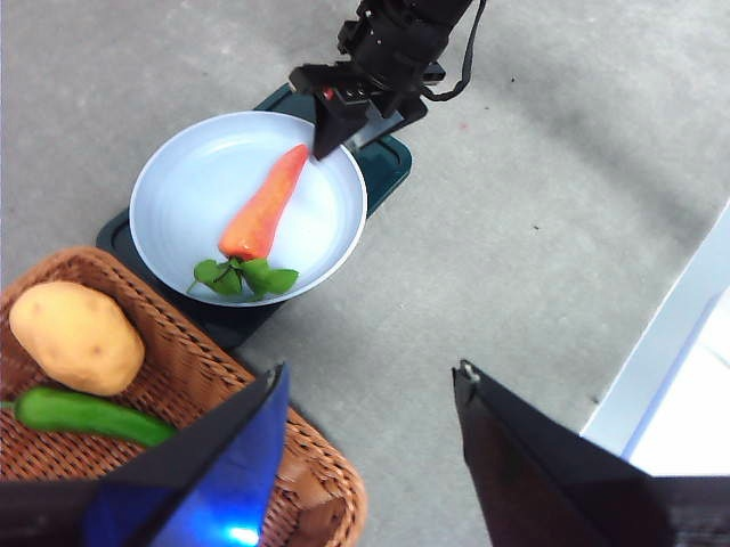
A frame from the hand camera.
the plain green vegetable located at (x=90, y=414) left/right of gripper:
left
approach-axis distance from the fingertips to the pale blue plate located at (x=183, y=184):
37.6 centimetres
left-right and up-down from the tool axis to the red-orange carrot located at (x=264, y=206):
left: 9.4 centimetres and down: 2.9 centimetres
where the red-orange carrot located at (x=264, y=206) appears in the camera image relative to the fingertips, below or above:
above
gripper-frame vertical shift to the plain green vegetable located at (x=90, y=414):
down: 14.2 centimetres
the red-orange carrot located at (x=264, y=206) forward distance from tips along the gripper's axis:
32.7 centimetres
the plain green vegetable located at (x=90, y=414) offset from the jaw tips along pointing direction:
19.3 centimetres
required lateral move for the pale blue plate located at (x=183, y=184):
left
